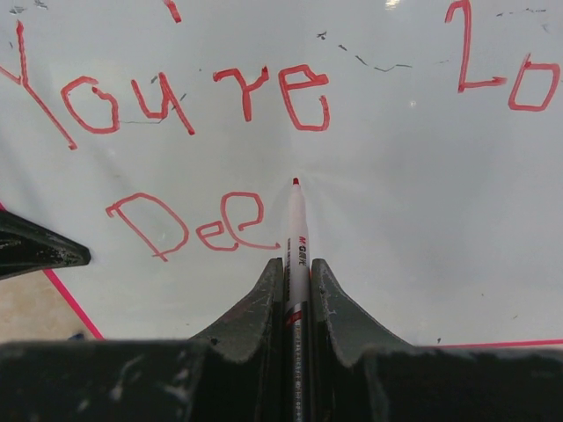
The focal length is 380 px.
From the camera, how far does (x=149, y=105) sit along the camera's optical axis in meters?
0.180

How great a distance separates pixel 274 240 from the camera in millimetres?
234

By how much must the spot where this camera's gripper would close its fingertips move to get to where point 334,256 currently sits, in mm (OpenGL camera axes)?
(26, -7, -92)

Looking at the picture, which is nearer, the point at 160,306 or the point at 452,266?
the point at 452,266

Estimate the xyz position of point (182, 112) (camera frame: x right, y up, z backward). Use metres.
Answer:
(-0.046, 0.046, -0.181)

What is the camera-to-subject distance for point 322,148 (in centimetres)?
19.0

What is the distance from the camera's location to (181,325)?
29.7 centimetres

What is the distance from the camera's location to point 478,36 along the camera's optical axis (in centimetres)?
15.2

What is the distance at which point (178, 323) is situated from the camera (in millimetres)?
295

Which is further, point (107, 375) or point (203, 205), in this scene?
point (203, 205)

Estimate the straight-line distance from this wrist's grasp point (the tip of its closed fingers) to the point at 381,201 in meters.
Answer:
0.083

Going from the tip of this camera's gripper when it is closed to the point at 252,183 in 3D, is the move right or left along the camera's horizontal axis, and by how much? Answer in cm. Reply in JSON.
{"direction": "left", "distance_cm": 2.3}

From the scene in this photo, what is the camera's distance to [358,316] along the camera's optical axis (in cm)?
8.4

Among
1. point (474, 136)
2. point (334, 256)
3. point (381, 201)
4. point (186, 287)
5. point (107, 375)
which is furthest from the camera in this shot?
point (186, 287)

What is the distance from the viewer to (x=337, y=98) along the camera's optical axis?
172 millimetres

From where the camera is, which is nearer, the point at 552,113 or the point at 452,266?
the point at 552,113

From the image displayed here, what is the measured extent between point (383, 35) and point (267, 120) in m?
0.063

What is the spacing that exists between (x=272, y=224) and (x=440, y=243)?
0.105m

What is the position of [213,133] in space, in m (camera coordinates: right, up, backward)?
(-0.033, 0.038, -0.187)

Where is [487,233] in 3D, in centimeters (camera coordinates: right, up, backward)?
(12.7, -1.4, -22.3)

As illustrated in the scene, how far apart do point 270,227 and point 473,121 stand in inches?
4.84

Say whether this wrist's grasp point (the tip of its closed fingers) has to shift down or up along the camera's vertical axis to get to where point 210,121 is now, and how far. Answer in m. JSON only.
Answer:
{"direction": "up", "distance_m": 0.064}

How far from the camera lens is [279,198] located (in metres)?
0.212

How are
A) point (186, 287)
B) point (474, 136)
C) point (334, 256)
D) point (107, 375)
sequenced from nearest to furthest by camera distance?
point (107, 375), point (474, 136), point (334, 256), point (186, 287)

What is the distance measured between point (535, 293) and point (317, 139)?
0.675 ft

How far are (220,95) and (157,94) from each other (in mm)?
29
